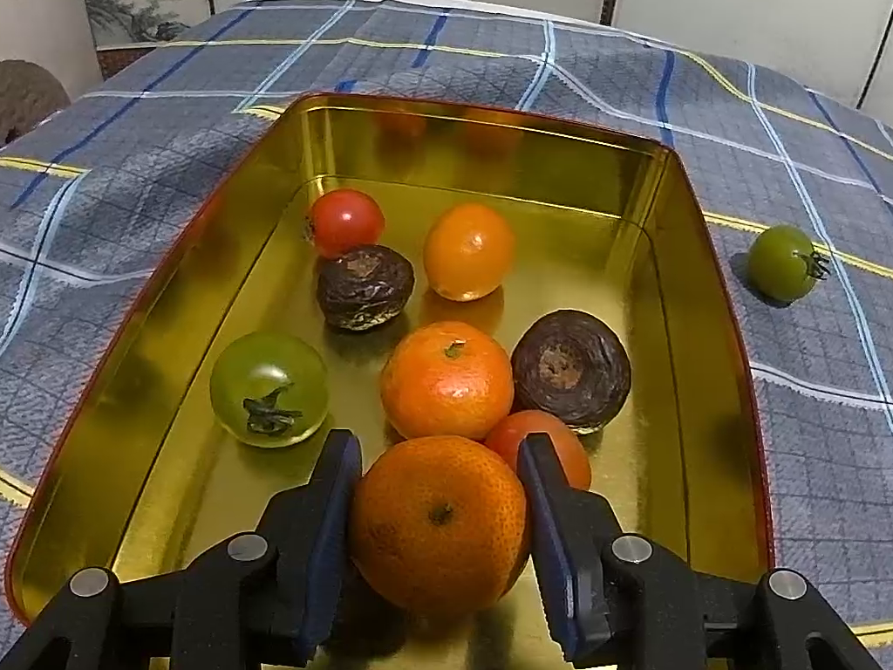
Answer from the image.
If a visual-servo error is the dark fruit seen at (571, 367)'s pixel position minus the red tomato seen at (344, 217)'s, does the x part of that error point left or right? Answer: right
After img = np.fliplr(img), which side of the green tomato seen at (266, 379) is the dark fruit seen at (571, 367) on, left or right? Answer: left
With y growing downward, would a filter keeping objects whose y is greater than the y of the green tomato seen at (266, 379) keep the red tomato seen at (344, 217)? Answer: no
